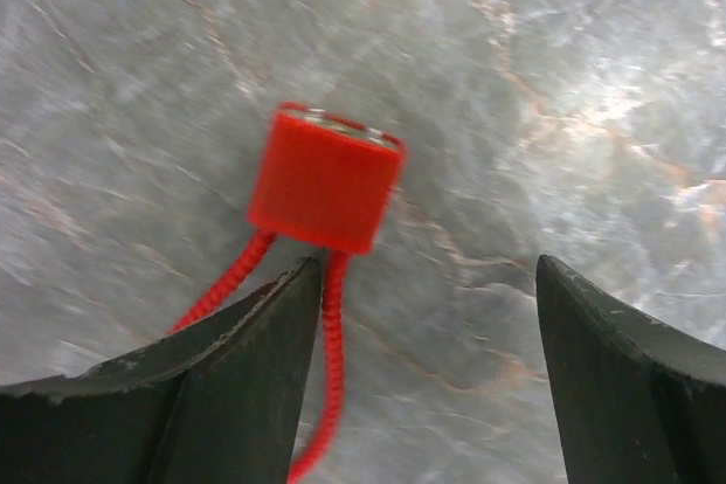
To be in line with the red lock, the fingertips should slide two centimetres to the left.
